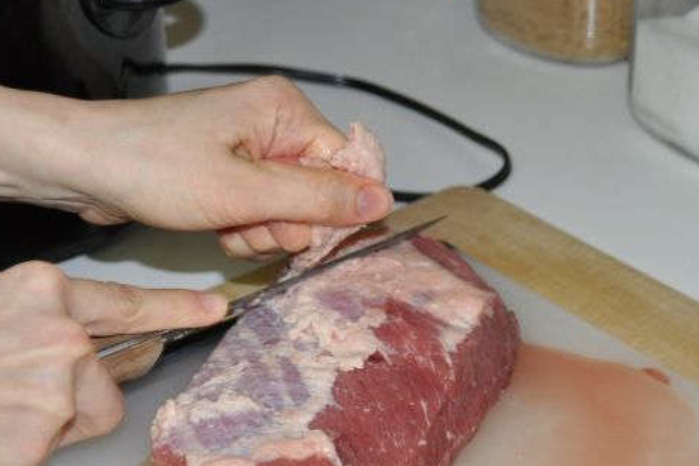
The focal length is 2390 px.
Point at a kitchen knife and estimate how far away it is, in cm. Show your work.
Pixel: (152, 341)
Opposite edges: (107, 363), (441, 218)
Span in pixels = √((441 − 107)² + (363 − 218)²) = 364 px
Real span ≈ 16.0 cm
Distance = focal length × real span ÷ span in pixels = 2390 × 16.0 ÷ 364 = 105.1 cm
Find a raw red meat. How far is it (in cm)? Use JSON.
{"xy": [337, 406], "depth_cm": 101.6}
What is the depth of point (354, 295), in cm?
107.0
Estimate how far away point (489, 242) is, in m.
1.162
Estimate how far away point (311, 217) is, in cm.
104.3
